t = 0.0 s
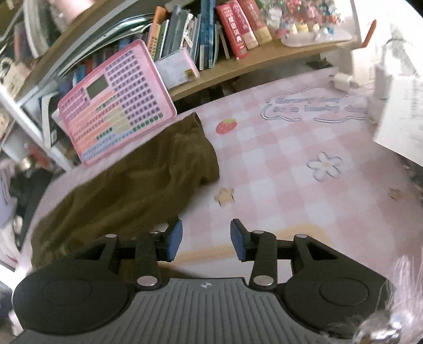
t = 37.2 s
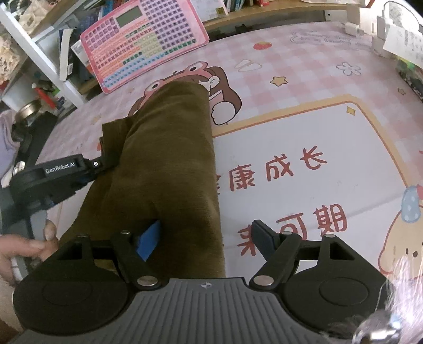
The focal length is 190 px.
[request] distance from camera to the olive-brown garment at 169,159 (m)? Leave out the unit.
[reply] 0.145
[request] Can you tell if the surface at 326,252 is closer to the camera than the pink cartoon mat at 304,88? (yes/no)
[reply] Yes.
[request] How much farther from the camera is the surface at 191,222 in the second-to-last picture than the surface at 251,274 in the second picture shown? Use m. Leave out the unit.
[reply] 0.088
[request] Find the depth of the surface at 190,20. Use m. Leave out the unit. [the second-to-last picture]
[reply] 0.339
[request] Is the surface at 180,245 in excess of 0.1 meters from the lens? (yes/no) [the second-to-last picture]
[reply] Yes.
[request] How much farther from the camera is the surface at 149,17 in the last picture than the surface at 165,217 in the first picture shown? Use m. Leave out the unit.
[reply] 0.117
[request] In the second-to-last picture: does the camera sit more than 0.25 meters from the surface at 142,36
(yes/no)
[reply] Yes.
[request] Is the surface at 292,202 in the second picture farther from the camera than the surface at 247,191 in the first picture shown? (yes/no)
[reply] No.
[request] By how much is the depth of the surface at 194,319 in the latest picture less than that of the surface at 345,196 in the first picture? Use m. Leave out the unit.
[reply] 0.123
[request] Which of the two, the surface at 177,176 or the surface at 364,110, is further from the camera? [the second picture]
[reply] surface at 364,110
